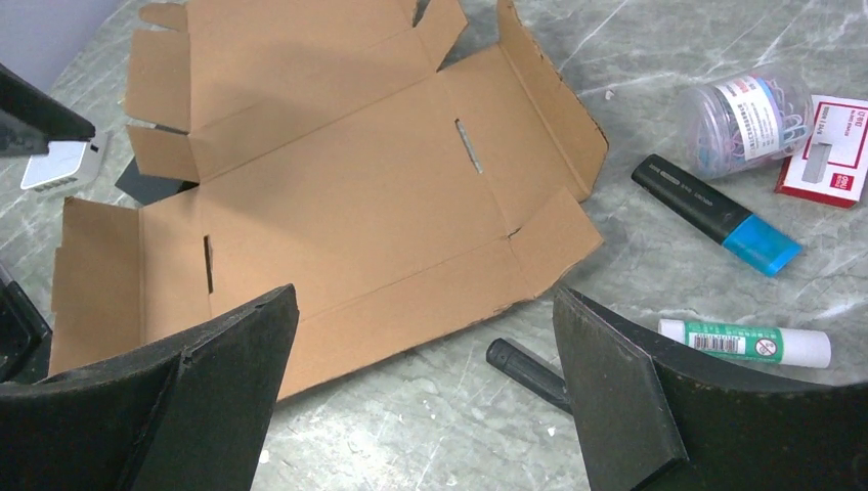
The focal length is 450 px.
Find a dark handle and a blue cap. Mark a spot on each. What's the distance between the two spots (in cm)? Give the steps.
Dark handle: at (508, 358), depth ≈ 29.0 cm
Blue cap: at (767, 250), depth ≈ 25.8 cm
Gap across the image ≈ 16.4 cm
Depth gap = 29.0 − 25.8 = 3.2 cm
Straight-line distance = √(gap across the image² + depth gap²) = √(16.4² + 3.2²) = 16.7 cm
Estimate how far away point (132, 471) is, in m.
0.070
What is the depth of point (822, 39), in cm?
30.7
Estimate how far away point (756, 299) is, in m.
0.266
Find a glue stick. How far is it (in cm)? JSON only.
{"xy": [770, 345], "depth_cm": 24.0}
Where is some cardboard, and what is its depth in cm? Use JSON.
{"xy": [345, 205], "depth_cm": 39.5}
